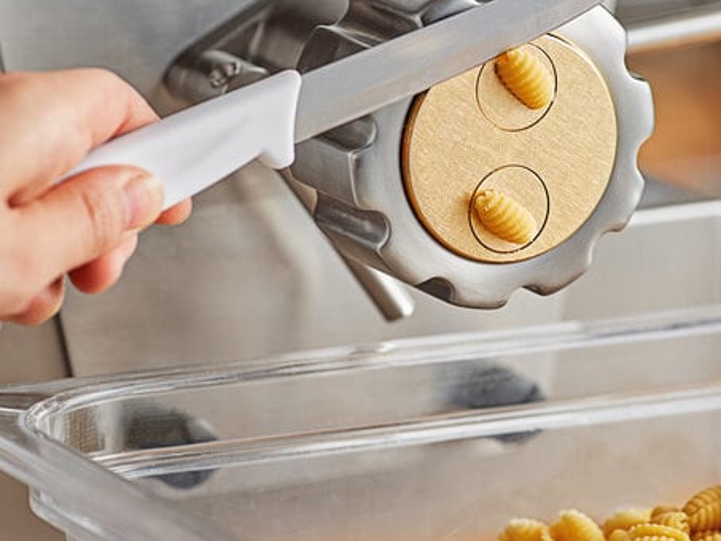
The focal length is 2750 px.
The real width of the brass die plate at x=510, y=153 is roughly 2.3 inches.
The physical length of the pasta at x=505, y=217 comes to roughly 0.7 inches.
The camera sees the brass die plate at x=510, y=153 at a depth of 28.1 inches.
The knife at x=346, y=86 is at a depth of 26.8 inches.
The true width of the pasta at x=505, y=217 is 0.4 inches.
